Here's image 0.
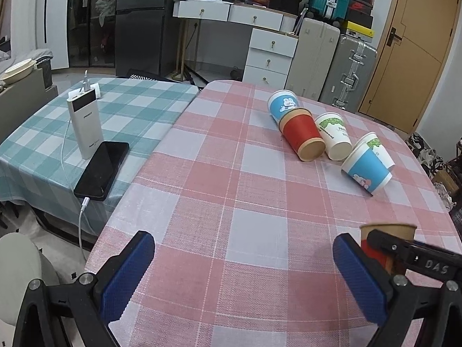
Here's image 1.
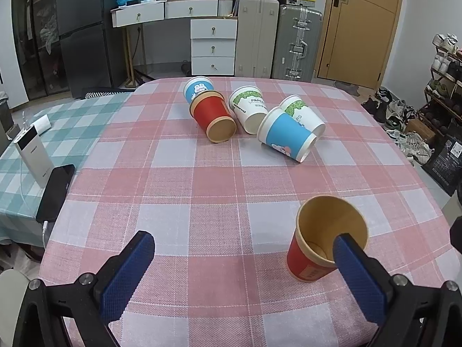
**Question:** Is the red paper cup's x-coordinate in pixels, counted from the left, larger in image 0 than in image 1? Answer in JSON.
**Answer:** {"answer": "yes"}

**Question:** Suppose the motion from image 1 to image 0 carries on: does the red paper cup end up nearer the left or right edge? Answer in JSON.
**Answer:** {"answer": "right"}

